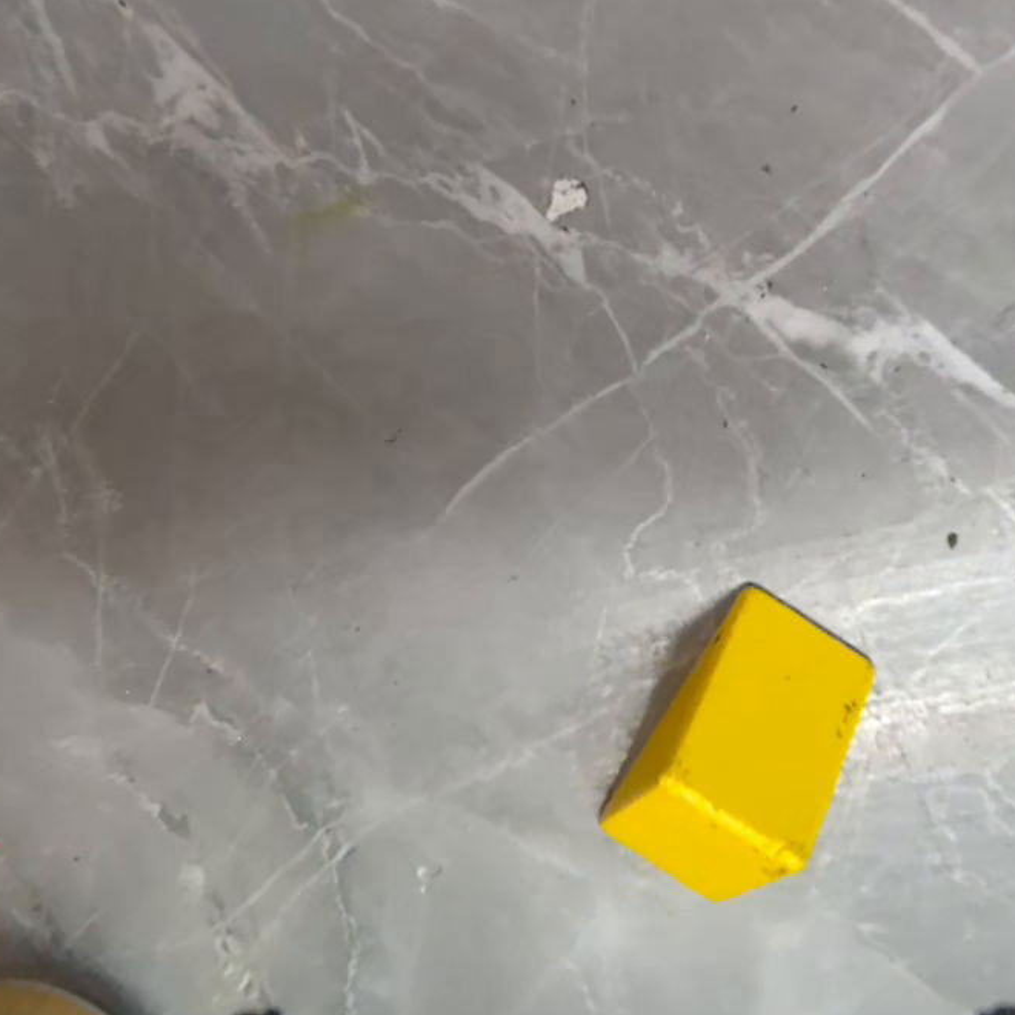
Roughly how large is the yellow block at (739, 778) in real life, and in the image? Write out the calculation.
Actual size ~ 4.9 cm
Edges: (677, 877), (831, 636)
Size in the image = sqrt((831 - 677)**2 + (877 - 636)**2) = 286 px
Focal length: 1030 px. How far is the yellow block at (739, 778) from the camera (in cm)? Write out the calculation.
Depth = focal length * actual size / size in the image = 1030 * 4.9 / 286 = 17.6 cm
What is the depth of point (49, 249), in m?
0.192
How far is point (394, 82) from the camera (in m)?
0.180
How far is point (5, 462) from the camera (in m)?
0.201
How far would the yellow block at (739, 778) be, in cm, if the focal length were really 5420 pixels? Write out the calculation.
Depth = focal length * actual size / size in the image = 5420 * 4.9 / 286 = 92.9 cm
